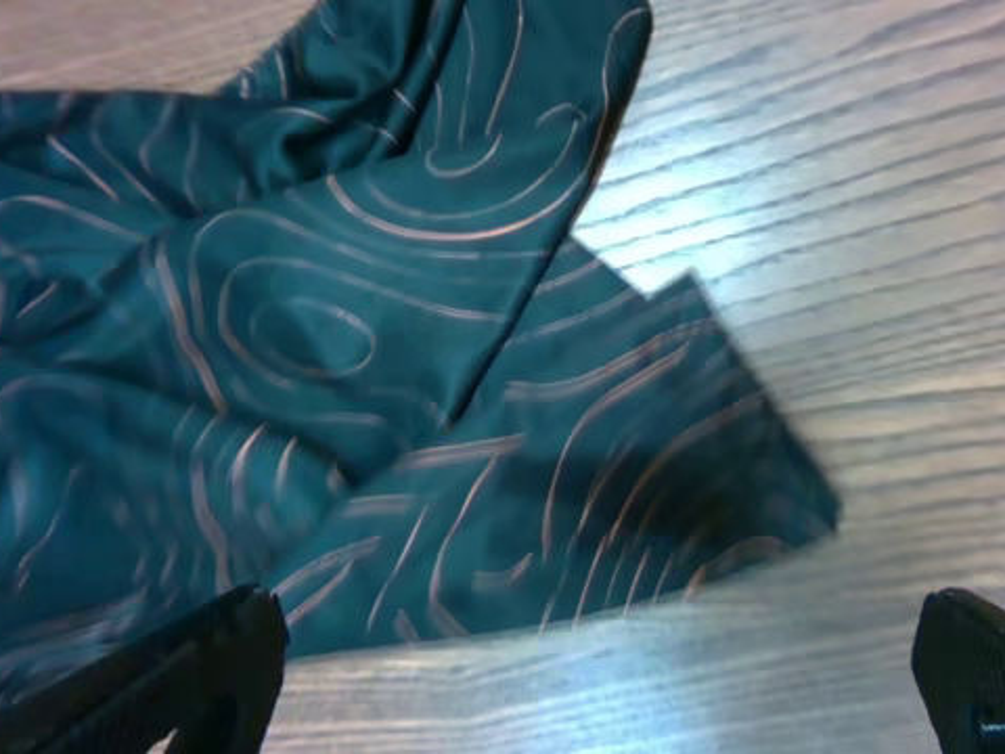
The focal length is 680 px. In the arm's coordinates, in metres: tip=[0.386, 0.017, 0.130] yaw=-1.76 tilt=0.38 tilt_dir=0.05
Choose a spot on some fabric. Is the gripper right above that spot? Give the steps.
Fabric: at (304, 378)
Spot straight below the gripper: (639, 452)
Error right in the image ≈ -0.121 m
Error up in the image ≈ 0.025 m
Image right, in the arm's axes = (cos(yaw), sin(yaw)) = (cos(-1.76), sin(-1.76)) = (-0.188, -0.982)
Image up, in the arm's axes = (-sin(yaw), cos(yaw)) = (0.982, -0.188)
Move = error right × image right + error up × image up = -0.121 × (-0.188, -0.982) + 0.025 × (0.982, -0.188) = (0.047, 0.114) m
Goal = tip + move = (0.386, 0.017) + (0.047, 0.114) = (0.433, 0.131) m
Distance to move = √(0.047² + 0.114²) = 0.123 m
Lined up (within 0.02 m)? 0.123 ≥ 0.02, so no
